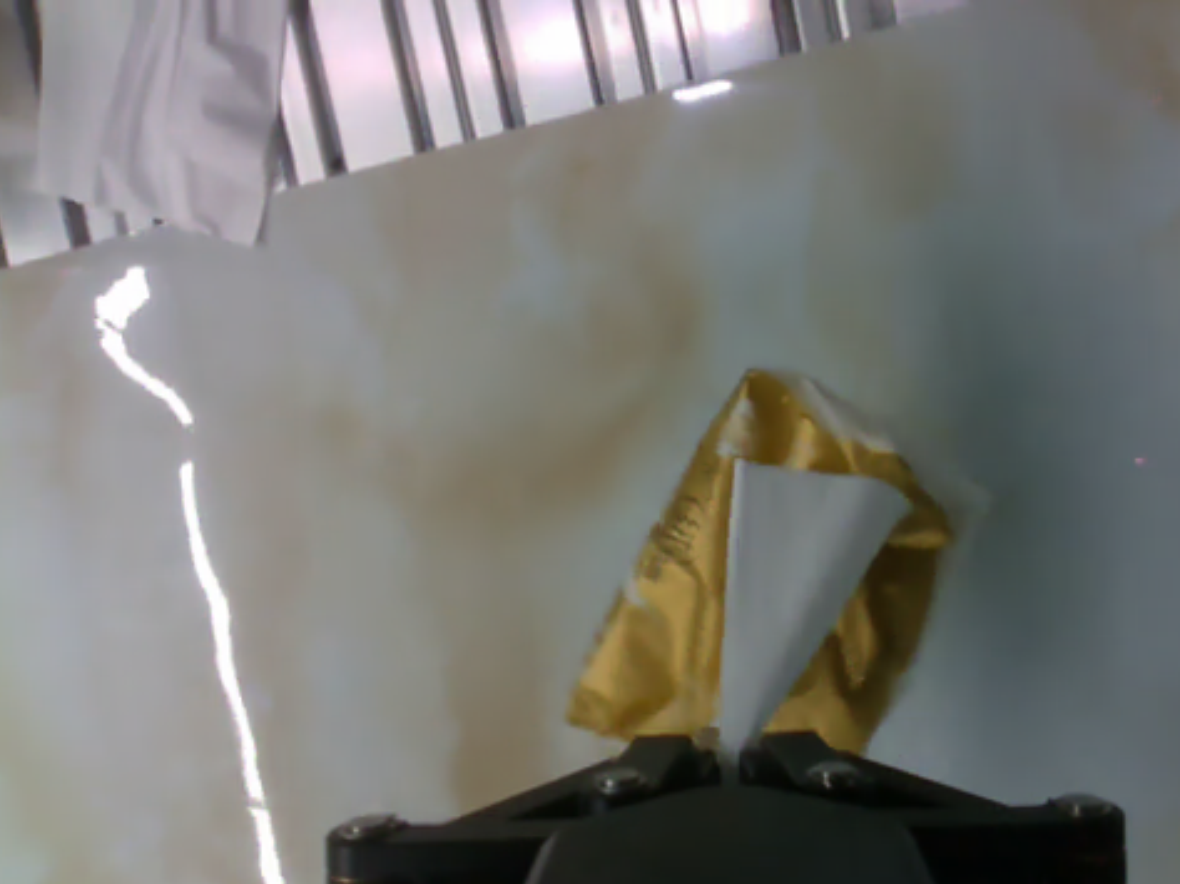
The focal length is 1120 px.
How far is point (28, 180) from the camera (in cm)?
49.0
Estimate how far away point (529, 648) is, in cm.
49.3
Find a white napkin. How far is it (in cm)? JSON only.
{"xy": [160, 65], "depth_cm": 47.9}
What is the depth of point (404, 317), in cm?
48.6
